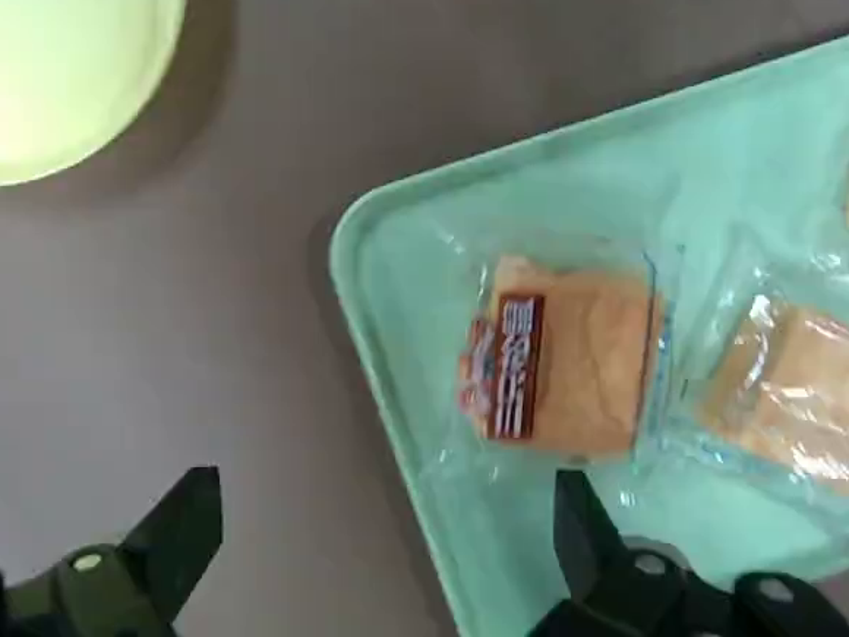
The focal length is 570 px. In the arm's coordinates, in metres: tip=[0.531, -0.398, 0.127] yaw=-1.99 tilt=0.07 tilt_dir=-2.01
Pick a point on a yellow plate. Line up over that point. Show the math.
Yellow plate: at (65, 21)
Going straight down, the gripper lands at: (390, 365)
Gap right in the picture ≈ -0.141 m
Gap up in the picture ≈ 0.158 m
Picture right, in the arm's axes = (cos(yaw), sin(yaw)) = (cos(-1.99), sin(-1.99)) = (-0.407, -0.913)
Picture up, in the arm's axes = (-sin(yaw), cos(yaw)) = (0.913, -0.407)
Move = gap right · picture right + gap up · picture up = -0.141 · (-0.407, -0.913) + 0.158 · (0.913, -0.407) = (0.202, 0.064) m
Target = tip + move = (0.531, -0.398) + (0.202, 0.064) = (0.733, -0.334) m
Distance to move = √(0.202² + 0.064²) = 0.212 m
Already lined up (within 0.02 m)? 0.212 ≥ 0.02, so no
